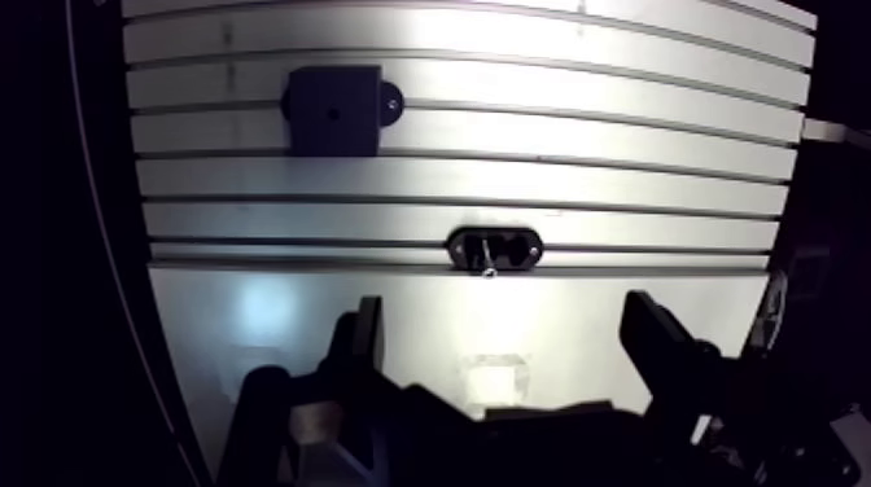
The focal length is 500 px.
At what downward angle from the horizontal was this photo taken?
66 degrees
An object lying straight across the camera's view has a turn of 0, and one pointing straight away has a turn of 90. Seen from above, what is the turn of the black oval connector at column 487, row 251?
1 degree
